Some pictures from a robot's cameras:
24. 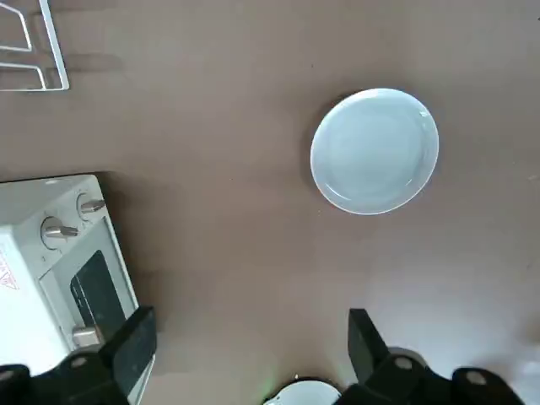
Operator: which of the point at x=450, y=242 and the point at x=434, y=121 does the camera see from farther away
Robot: Looks like the point at x=450, y=242.
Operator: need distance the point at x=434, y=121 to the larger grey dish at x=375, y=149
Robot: I'd say 0.094 m.
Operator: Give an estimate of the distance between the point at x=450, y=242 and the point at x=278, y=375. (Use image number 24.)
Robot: approx 0.421 m
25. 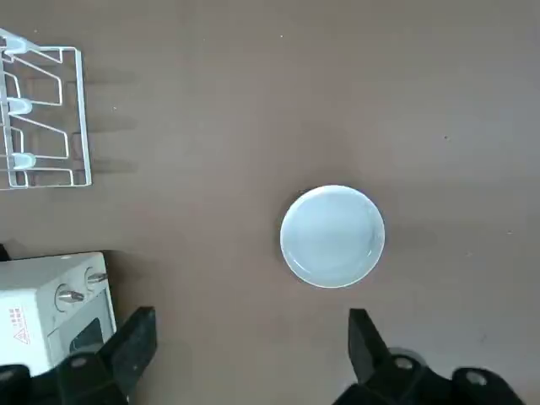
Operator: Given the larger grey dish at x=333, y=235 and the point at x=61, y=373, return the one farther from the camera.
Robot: The larger grey dish at x=333, y=235 is the farther one.
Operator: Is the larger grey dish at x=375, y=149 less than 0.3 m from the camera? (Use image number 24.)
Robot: No
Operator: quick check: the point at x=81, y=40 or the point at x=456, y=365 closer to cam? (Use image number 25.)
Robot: The point at x=81, y=40, I think.
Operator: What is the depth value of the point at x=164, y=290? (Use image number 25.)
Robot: 0.604 m, roughly.
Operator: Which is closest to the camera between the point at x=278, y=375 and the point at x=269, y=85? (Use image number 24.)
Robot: That's the point at x=269, y=85.
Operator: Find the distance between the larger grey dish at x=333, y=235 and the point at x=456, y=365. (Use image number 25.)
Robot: The distance is about 0.363 m.
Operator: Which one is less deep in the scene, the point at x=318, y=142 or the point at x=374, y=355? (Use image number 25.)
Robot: The point at x=374, y=355 is nearer.
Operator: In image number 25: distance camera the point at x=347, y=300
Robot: 0.614 m or so.
